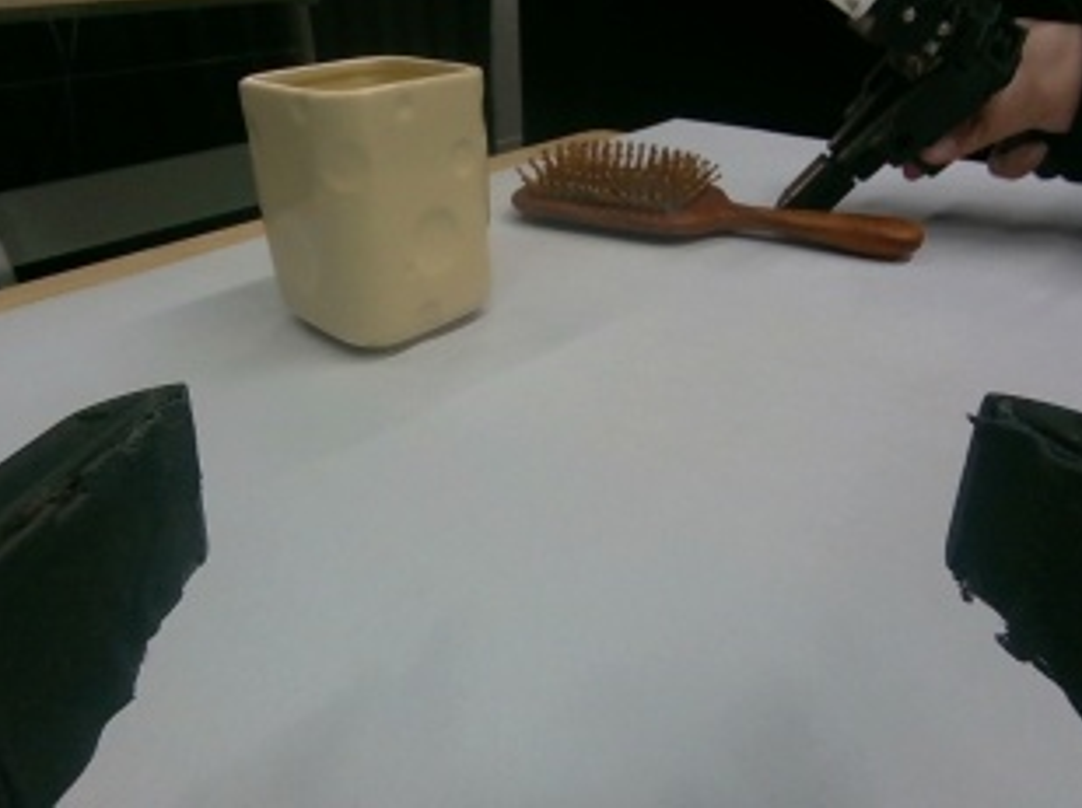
Which sits further from the lens, the cream-coloured container near <365, 141> or the brush near <635, 187>?
The brush.
Is the cream-coloured container near <365, 141> more than 5 centimetres in width? Answer yes or no.
Yes.
